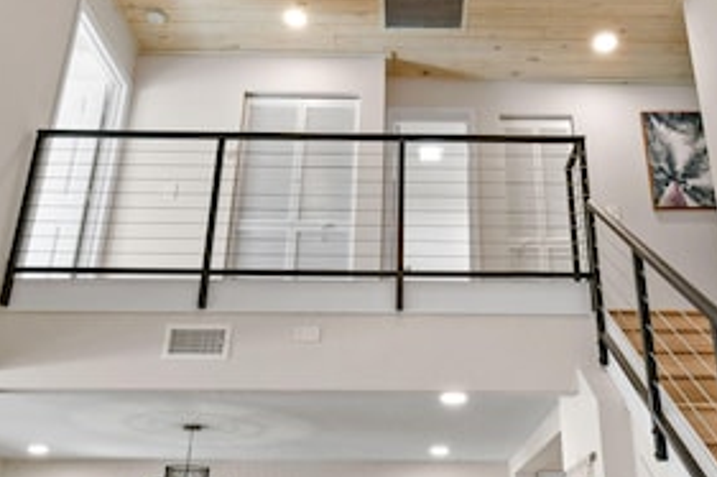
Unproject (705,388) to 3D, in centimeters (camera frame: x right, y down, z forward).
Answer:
(169, 74, 343)

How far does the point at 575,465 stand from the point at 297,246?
9.13ft

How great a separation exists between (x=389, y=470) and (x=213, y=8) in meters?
4.29

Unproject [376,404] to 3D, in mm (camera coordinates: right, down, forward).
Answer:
(113, 983, 4265)

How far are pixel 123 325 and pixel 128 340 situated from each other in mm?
90

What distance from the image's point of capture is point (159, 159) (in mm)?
5630

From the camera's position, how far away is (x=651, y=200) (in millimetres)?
5844

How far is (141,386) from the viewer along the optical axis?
375 centimetres

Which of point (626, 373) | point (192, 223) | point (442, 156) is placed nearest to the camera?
point (626, 373)

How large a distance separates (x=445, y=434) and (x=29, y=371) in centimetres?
287

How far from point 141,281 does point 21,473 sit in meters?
4.20

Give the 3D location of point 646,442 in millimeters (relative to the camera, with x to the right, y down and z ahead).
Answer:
(1202, 853, 2938)

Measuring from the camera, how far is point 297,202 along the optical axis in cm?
581

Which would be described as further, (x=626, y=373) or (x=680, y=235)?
(x=680, y=235)

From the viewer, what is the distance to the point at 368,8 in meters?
5.62

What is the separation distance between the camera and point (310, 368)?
3.75 m

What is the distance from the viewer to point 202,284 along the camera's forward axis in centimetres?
391

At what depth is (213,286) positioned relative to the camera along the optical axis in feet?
13.0

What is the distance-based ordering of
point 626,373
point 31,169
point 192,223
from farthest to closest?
point 192,223 → point 31,169 → point 626,373

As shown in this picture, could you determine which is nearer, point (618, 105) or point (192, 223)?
point (192, 223)

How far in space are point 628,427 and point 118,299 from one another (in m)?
2.64

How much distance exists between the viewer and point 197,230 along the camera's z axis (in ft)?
18.1

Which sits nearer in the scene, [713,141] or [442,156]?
[713,141]
